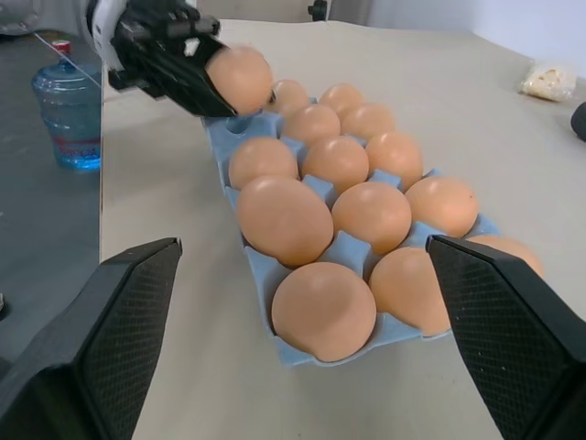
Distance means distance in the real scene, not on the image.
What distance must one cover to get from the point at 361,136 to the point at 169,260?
21.1 centimetres

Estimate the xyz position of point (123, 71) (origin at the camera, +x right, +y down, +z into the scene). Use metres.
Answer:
(-0.111, -0.099, 0.241)

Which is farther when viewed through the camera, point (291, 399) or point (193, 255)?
point (193, 255)

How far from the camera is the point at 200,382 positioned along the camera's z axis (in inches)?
6.01

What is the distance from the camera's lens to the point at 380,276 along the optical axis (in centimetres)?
16.3

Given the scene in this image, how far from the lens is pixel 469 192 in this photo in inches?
8.30

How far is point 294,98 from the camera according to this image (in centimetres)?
29.2

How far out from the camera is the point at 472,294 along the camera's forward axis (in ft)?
0.263

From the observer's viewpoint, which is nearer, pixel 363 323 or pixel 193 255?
pixel 363 323

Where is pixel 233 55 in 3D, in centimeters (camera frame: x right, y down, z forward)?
(-3.5, -10.3, 22.9)

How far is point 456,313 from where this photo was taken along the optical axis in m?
0.088

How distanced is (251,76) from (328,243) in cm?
12.4

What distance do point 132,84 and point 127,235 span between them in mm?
107

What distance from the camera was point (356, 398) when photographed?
0.508 feet

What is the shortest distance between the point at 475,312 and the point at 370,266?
0.321ft

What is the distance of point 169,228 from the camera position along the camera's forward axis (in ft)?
0.734

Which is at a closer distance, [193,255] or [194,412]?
[194,412]
